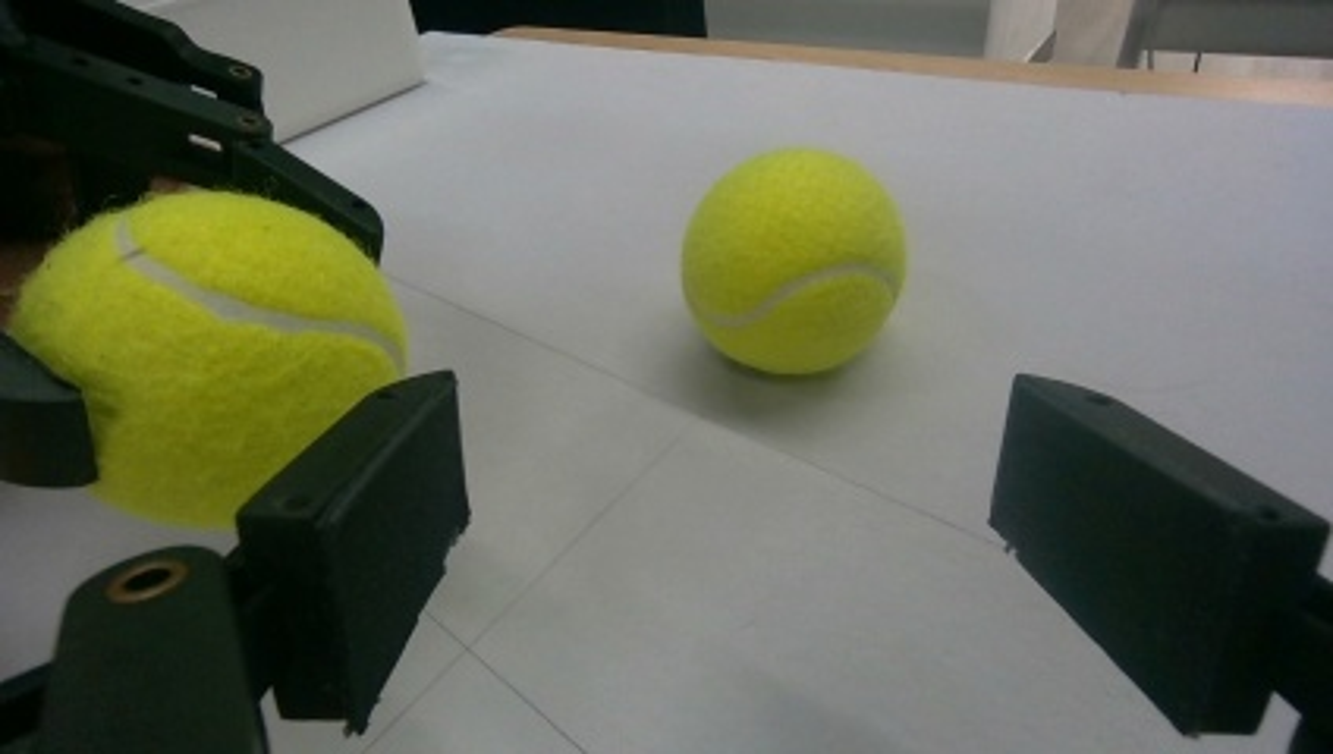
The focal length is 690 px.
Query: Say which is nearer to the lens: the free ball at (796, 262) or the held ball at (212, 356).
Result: The held ball is closer to the camera.
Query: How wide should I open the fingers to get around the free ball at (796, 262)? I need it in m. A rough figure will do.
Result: Close to 0.06 m.
